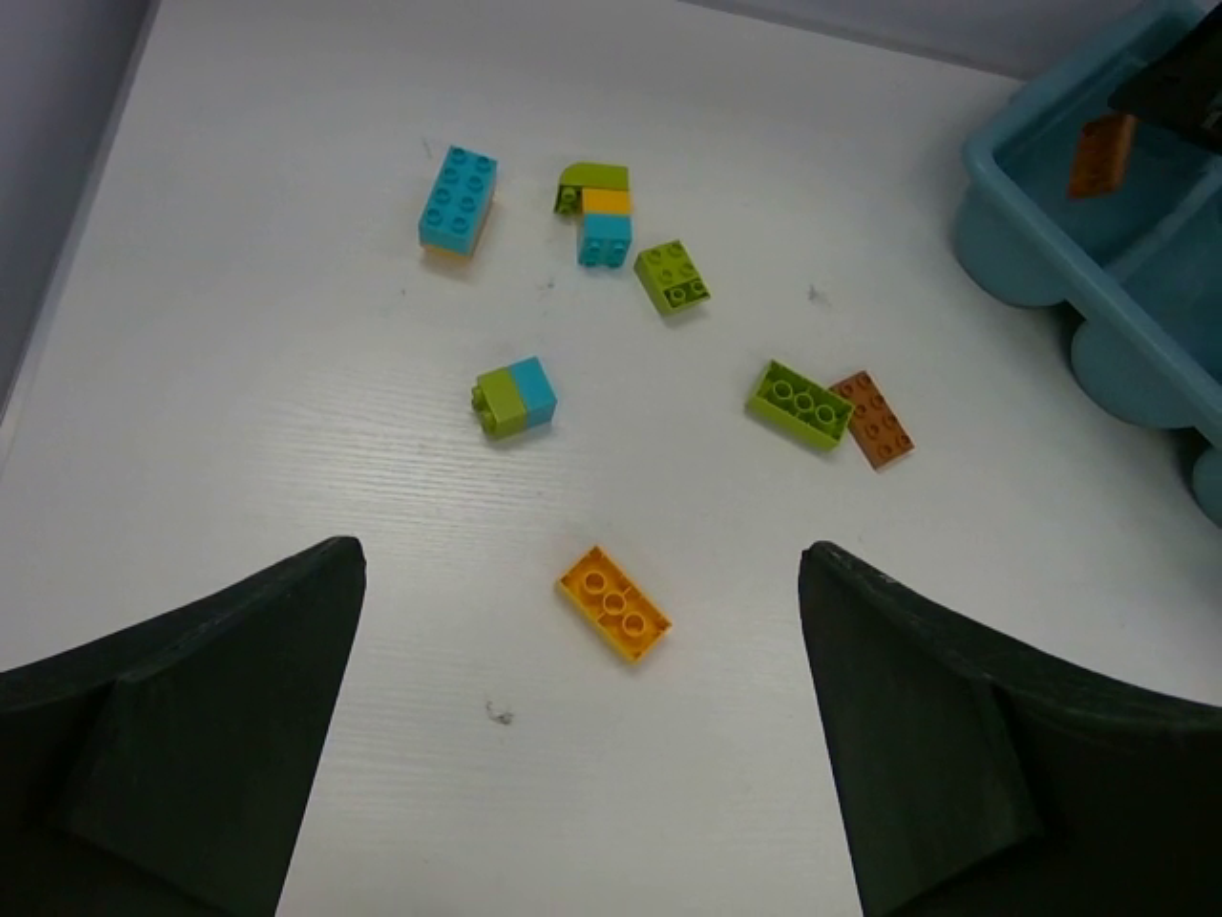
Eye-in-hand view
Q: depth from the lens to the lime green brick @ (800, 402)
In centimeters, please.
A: 48.5 cm or so.
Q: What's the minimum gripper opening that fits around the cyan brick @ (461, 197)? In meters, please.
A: 0.035 m or so.
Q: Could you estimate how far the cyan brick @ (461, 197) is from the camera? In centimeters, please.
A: It's roughly 45.4 cm from the lens.
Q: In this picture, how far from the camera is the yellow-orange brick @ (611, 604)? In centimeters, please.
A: That's 42.5 cm.
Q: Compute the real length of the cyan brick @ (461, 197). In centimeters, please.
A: Approximately 6.7 cm.
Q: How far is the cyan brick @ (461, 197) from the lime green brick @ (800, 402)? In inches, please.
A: Best guess: 9.8 in.
